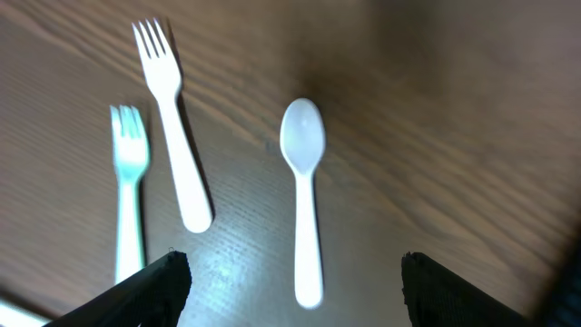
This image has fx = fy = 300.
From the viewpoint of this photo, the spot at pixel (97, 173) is 0.233 m away.
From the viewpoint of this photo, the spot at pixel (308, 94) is 0.229 m away.
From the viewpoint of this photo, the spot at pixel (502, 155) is 0.230 m away.
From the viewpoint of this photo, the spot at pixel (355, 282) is 0.236 m away.
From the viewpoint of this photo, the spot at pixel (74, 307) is 0.238 m away.
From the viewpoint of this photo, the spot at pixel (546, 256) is 0.234 m away.
